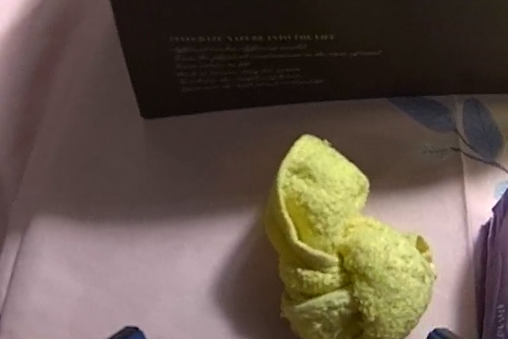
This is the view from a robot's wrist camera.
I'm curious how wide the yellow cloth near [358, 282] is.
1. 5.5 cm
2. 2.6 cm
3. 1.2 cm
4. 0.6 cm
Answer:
1. 5.5 cm
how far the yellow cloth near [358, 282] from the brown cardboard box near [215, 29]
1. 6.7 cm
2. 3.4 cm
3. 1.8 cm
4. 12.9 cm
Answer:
4. 12.9 cm
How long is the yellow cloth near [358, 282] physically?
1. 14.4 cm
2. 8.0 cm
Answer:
2. 8.0 cm
